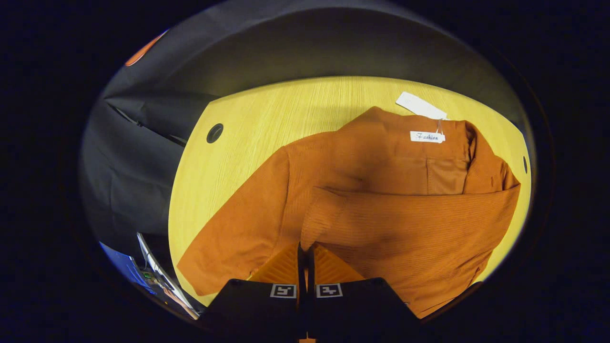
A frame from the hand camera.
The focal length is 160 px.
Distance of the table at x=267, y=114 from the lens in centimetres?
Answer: 24.5
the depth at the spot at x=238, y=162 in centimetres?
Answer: 23.4
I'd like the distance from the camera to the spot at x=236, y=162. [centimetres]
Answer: 23.5
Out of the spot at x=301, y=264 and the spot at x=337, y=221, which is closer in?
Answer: spot at x=301, y=264
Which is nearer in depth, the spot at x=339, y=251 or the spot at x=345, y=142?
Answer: spot at x=339, y=251
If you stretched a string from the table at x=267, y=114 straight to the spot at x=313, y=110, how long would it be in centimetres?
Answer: 8.4
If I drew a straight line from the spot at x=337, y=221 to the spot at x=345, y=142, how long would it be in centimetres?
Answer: 10.4
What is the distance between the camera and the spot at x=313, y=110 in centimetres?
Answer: 21.9
